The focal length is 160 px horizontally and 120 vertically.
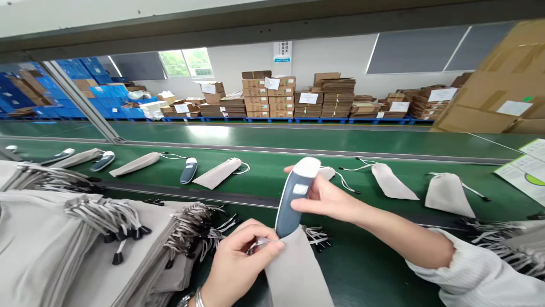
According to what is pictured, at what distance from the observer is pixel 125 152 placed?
82.2 centimetres

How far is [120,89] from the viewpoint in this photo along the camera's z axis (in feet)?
13.642

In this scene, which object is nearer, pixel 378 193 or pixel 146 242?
pixel 146 242

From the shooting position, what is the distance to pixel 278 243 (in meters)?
0.200

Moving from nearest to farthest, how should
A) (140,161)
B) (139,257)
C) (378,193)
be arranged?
(139,257)
(378,193)
(140,161)

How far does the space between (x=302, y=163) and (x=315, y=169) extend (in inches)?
0.90

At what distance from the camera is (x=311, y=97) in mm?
3277

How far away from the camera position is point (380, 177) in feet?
1.563

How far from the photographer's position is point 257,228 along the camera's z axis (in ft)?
0.673

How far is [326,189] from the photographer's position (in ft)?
0.747

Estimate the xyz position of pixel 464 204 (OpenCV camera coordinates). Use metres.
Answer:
(0.452, 0.159, 0.372)

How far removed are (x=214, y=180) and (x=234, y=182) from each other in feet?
0.214

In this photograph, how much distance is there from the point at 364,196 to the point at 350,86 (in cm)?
319.8

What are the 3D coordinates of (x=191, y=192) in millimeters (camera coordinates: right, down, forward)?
(-244, 157, 470)

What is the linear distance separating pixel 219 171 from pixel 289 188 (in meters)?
0.346

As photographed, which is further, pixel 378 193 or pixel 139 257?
pixel 378 193

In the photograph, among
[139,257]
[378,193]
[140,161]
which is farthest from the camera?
[140,161]

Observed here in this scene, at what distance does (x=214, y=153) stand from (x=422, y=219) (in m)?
0.710

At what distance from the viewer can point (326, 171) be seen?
49.0cm

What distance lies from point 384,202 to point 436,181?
0.627 feet

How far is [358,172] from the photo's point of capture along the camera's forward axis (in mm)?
540

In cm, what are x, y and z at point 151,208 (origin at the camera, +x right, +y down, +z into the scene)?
(-17.7, 10.7, 22.5)
